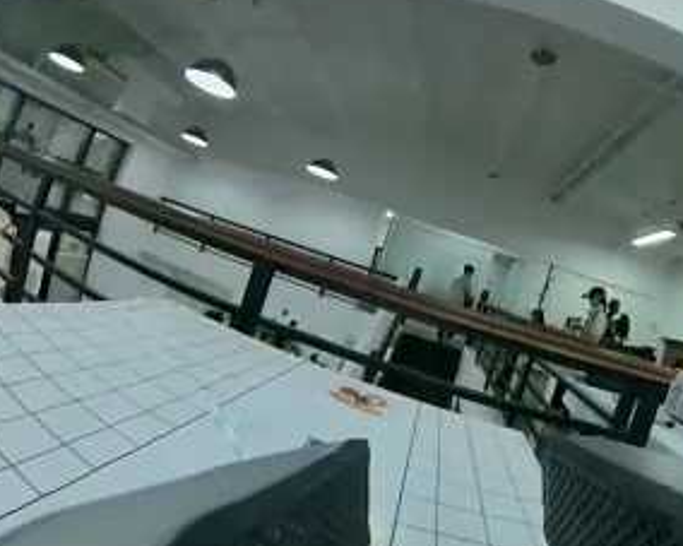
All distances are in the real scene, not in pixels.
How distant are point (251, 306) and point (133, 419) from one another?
0.719 metres

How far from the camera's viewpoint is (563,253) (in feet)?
14.456

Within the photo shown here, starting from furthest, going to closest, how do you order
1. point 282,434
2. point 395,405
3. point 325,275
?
point 325,275
point 395,405
point 282,434

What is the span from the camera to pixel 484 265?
16.196ft

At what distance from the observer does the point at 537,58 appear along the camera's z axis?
2.136 metres

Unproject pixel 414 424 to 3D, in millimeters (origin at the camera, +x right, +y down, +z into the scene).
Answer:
(135, 306, 689)

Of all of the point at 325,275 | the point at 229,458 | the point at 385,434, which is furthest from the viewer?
the point at 325,275

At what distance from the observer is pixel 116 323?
71.8 centimetres

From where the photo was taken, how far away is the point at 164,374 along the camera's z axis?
60.0 cm

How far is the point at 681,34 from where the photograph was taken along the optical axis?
747 mm

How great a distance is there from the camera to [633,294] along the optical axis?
4.064 meters

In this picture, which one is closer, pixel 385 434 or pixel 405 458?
pixel 405 458

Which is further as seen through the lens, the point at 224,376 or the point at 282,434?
the point at 224,376

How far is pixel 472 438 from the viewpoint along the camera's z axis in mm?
674

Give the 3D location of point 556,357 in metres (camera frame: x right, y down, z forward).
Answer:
(0.615, 0.256, 0.917)

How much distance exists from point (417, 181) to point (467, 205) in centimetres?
80.6

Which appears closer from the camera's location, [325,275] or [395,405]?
[395,405]

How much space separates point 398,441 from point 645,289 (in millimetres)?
5439

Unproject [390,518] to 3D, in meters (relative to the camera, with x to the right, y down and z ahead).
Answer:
(0.043, 0.292, 0.386)

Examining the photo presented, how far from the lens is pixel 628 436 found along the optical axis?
0.819 metres

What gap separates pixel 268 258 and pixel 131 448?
31.48 inches

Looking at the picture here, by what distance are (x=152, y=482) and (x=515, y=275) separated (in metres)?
5.269

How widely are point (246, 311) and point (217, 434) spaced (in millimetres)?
694
